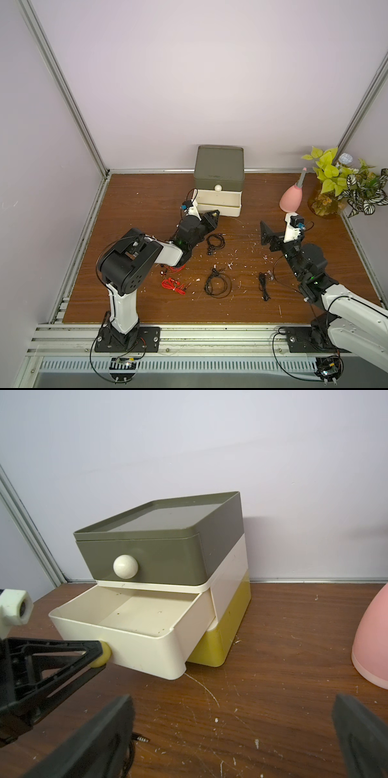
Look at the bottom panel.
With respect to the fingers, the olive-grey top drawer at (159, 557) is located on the left.
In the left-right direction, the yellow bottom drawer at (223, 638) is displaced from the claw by 0.004 m left.
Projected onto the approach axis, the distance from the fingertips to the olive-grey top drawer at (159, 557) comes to 0.197 m.
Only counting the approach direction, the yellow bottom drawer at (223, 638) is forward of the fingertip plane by 0.212 m.
